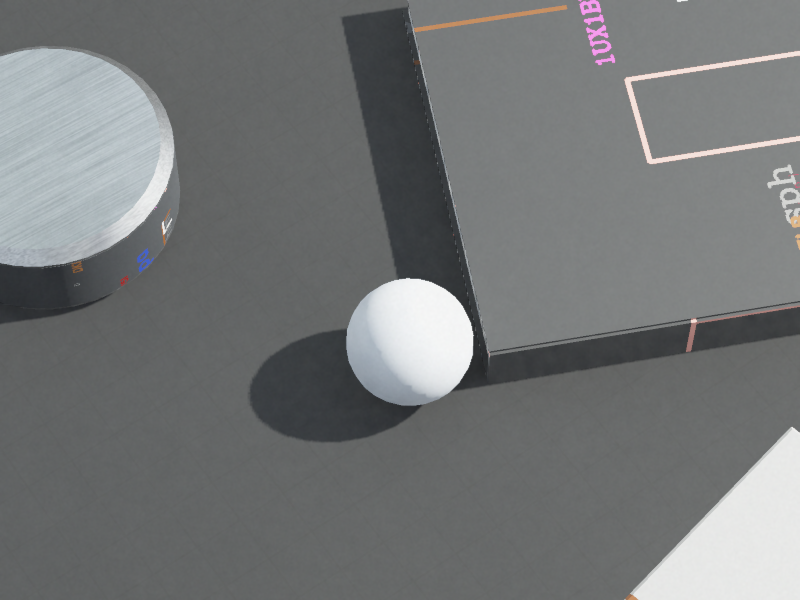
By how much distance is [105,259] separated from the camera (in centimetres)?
83.0

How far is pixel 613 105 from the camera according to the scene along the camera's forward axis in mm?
866

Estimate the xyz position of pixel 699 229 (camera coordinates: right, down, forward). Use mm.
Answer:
(96, -23, 842)

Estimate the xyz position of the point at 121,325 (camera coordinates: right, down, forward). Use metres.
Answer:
(-0.090, 0.008, 0.847)

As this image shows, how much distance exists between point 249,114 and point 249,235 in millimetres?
48

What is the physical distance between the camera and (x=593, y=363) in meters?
0.84

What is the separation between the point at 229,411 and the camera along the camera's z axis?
831 millimetres

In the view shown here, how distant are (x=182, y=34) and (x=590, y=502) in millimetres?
224

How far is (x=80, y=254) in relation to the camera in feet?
2.70

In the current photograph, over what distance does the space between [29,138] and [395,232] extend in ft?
0.41

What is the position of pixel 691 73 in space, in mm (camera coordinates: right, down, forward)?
(97, -75, 872)

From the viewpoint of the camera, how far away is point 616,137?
0.86 m

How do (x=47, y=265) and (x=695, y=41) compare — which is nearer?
(x=47, y=265)

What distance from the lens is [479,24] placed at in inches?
34.74

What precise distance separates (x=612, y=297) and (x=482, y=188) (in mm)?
58

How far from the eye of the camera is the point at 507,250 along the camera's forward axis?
32.98 inches

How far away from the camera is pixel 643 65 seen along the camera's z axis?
2.868 feet

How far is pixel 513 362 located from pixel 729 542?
259 millimetres

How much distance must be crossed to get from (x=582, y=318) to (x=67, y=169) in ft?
0.56
